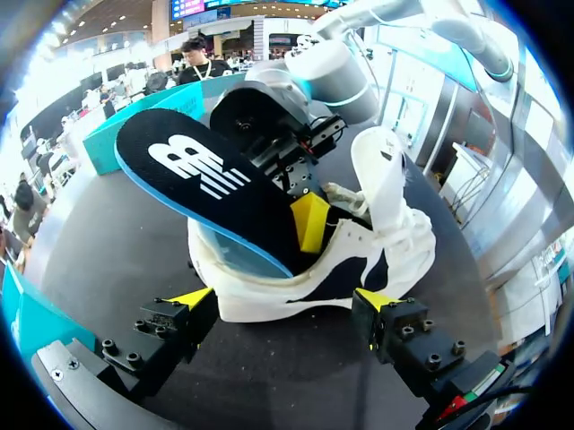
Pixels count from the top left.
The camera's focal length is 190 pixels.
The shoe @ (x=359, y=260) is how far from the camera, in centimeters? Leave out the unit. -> 13.8
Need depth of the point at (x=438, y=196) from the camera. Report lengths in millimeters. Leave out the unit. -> 328
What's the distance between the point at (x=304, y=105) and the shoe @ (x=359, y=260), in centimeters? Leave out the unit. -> 20.9
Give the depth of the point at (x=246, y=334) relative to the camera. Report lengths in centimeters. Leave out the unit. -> 17.0
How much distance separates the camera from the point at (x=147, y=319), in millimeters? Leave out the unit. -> 57
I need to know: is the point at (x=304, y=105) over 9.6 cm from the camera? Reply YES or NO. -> YES
